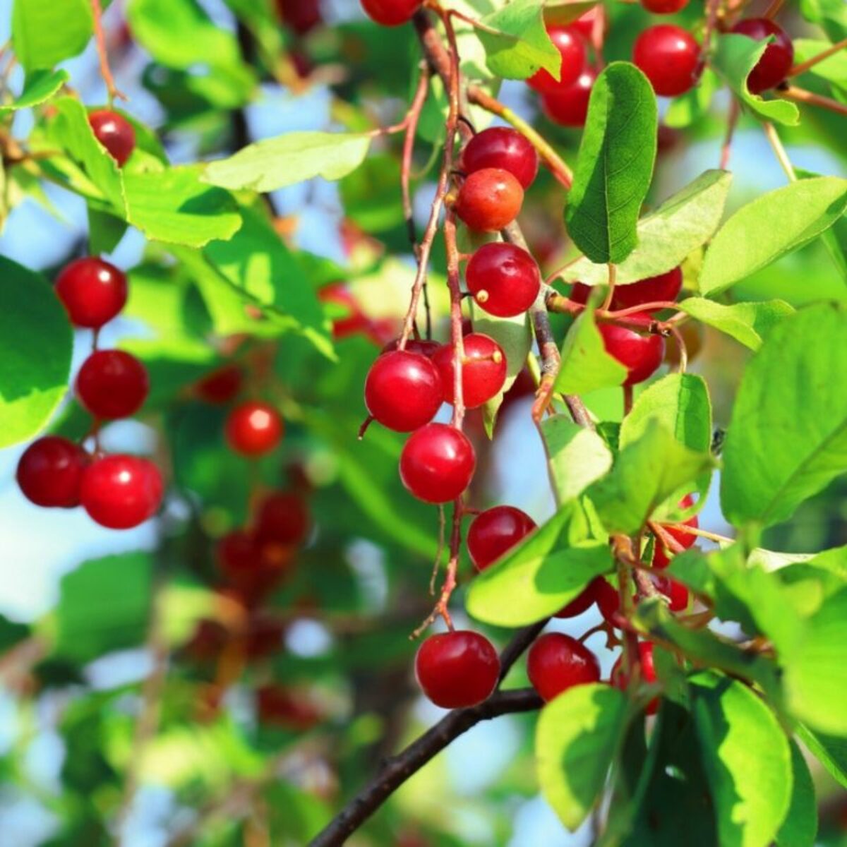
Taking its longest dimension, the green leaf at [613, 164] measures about 0.024 m.
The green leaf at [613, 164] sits 0.237 m from the camera.
